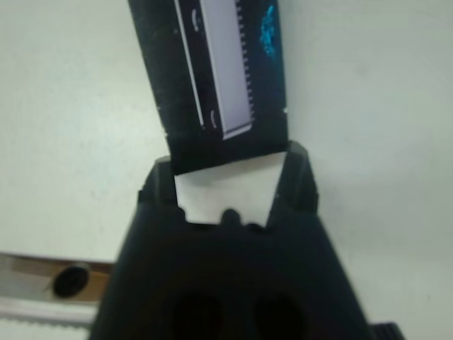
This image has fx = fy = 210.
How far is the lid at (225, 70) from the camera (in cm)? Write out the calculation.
True size ≈ 5.9 cm
Edge pixels: (152, 87), (282, 58)
Apparent size = √((282 - 152)² + (87 - 58)²) = 133 px
Depth = focal length · true size / apparent size = 210 · 5.9 / 133 = 9.3 cm
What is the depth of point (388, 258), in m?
0.12
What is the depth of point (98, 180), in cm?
13.2
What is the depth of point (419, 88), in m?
0.11
